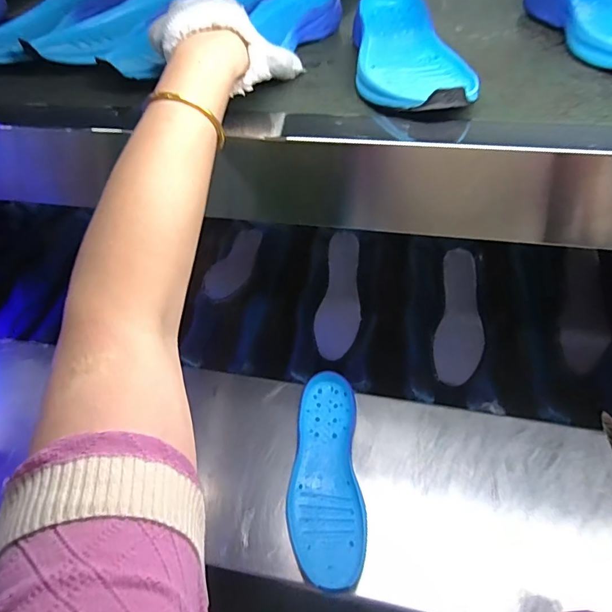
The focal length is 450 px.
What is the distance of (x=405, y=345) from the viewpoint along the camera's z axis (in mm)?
788

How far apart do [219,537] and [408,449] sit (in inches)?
10.32

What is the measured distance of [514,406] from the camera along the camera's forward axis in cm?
73.2

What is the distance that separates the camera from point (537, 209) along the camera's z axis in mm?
709

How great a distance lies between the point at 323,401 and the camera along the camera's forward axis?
65.4cm

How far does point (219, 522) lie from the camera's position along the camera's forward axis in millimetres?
594

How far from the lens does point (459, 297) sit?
76.5 centimetres

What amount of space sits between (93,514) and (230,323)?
661mm

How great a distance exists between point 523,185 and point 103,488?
0.72 m

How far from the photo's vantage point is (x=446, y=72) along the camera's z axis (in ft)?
1.29

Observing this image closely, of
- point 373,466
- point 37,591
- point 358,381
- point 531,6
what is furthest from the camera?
point 358,381

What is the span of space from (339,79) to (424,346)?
1.552 ft

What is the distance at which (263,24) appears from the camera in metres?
0.47

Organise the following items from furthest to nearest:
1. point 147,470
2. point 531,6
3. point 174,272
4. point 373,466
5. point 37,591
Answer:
point 373,466, point 531,6, point 174,272, point 147,470, point 37,591

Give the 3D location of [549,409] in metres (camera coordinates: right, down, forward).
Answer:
(0.356, 0.145, 0.709)

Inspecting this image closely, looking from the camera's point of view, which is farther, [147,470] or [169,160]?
[169,160]

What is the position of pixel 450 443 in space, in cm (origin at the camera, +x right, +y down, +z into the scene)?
(19.0, 17.7, 64.2)

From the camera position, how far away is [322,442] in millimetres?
624

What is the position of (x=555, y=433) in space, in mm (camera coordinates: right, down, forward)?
(328, 162, 643)

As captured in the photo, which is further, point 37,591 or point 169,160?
point 169,160

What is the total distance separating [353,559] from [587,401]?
427mm

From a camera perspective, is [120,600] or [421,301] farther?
[421,301]

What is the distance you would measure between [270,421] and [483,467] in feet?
0.93
